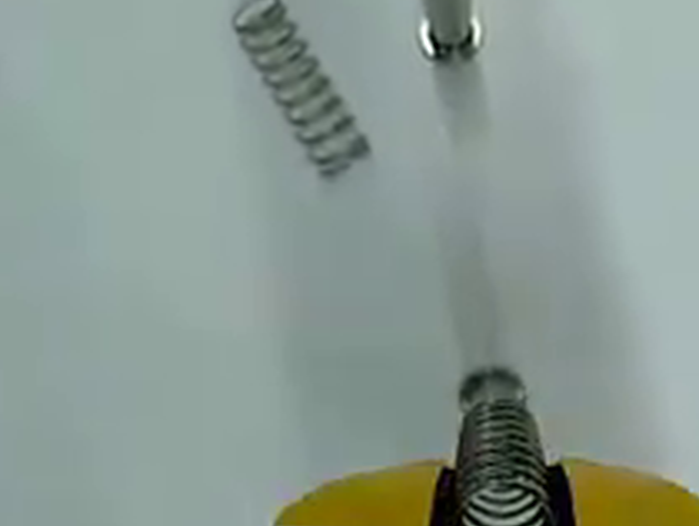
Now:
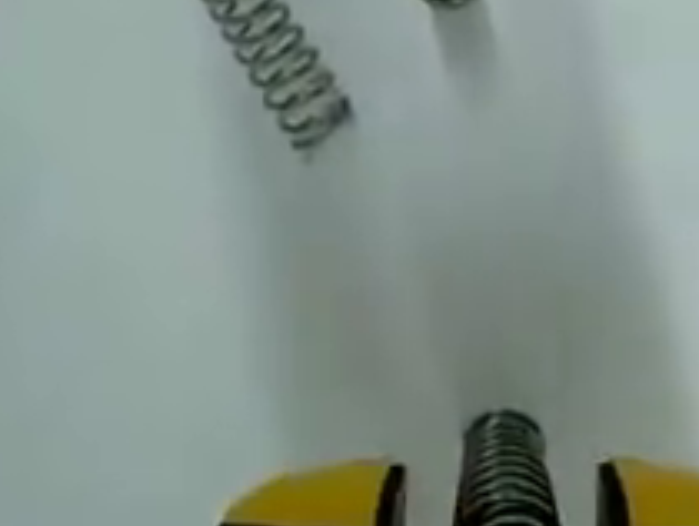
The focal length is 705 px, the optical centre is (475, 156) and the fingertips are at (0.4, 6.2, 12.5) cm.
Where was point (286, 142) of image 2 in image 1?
[313, 172]
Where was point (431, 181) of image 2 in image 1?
[434, 209]
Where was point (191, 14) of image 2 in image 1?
[230, 56]
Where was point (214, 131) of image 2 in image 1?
[246, 159]
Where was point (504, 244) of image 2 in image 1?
[491, 265]
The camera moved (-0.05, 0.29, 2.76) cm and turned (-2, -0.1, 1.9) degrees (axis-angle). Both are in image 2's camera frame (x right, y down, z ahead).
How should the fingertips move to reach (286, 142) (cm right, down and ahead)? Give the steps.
Match in image 1: (313, 172)
Lens distortion: small
With the camera's turn undone = (313, 172) rotated by (2, 0.1, -1.9) degrees = (315, 153)
Parallax in x = 315 - 286 = 29 px
Pixels from centre = 315 - 475 = -160 px
Depth = (focal length * move right - pixels from centre * move ahead) / parallax = (705 * (-0.05) - (-160) * 2.76) / 29 = (-35.25 - (-441.6)) / 29 = 406.35 / 29 = 14.0 cm
Right of the camera = (x - centre x) * depth / focal length = (286 - 475) * 14.0 / 705 = -3.8 cm
Down from the camera = (y - centre y) * depth / focal length = (142 - 156) * 14.0 / 705 = -0.3 cm
Offset = (right, down, depth) - fingertips = (-3.8, -0.3, 14.0) - (0.4, 6.2, 12.5) = (-4.2, -6.5, 1.5) cm
Between the fingers? no
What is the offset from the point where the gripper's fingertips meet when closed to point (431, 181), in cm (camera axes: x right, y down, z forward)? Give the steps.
Match in image 1: (434, 209)
Lens distortion: small
With the camera's turn undone = (434, 209) rotated by (2, 0.1, -1.9) degrees = (437, 186)
Parallax in x = 437 - 431 = 6 px, too small to triangulate
Estimated depth ~ 14.7 cm
Right of the camera = (x - centre x) * depth / focal length = (431 - 475) * 14.7 / 705 = -0.9 cm
Down from the camera = (y - centre y) * depth / focal length = (181 - 156) * 14.7 / 705 = 0.5 cm
Offset = (right, down, depth) - fingertips = (-0.9, 0.5, 14.7) - (0.4, 6.2, 12.5) = (-1.3, -5.7, 2.2) cm
Between the fingers? no
